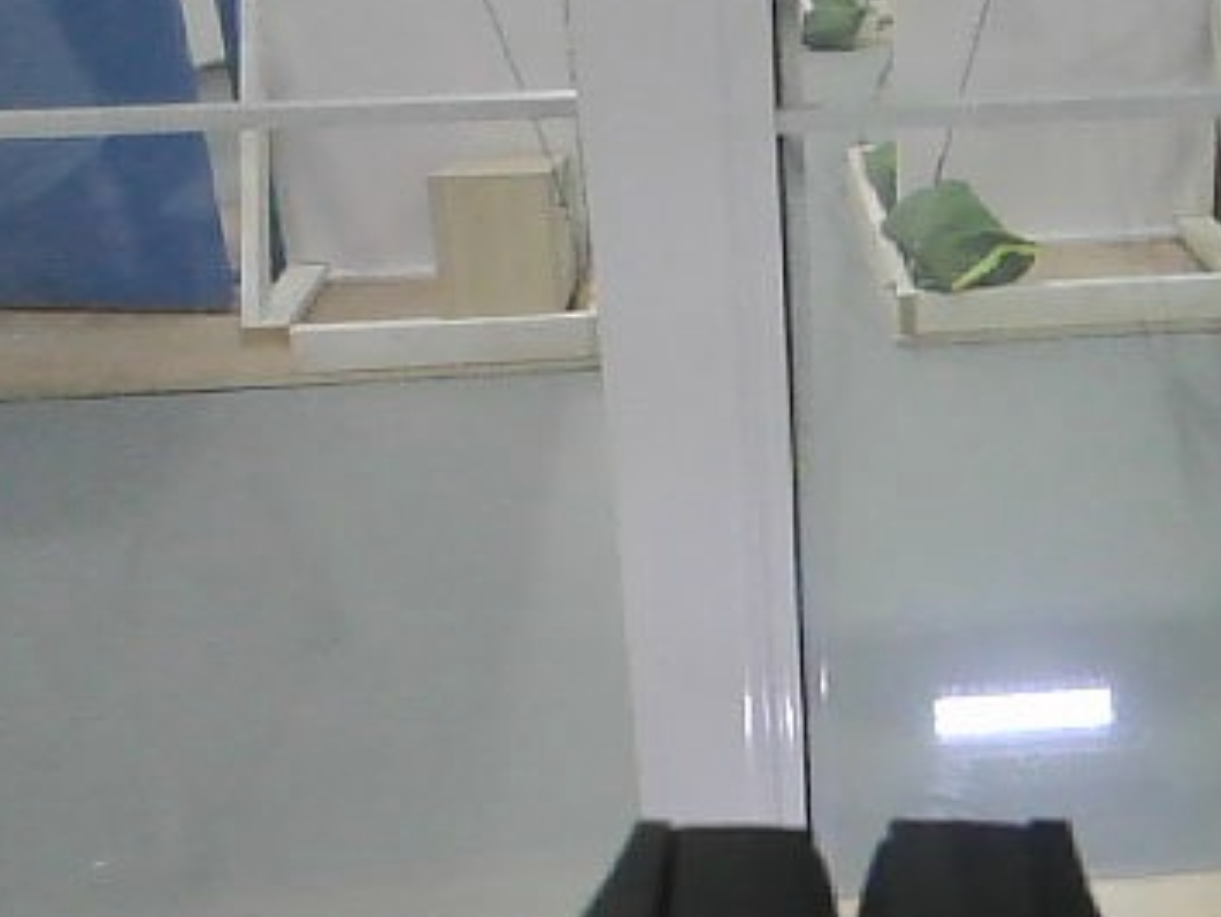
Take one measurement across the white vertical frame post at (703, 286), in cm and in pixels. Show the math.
Actual span ≈ 7.4 cm
Endpoints: (597, 295), (780, 280)
Span in the image = √((780 − 597)² + (295 − 280)²) = 184 px
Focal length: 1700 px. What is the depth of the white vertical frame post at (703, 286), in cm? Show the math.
Depth = focal length × actual span / span in the image = 1700 × 7.4 / 184 = 68.4 cm
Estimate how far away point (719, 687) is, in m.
0.77
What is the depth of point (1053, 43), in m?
0.69
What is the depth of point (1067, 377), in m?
0.75
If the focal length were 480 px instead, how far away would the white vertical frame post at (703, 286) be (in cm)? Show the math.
Depth = focal length × actual span / span in the image = 480 × 7.4 / 184 = 19.3 cm
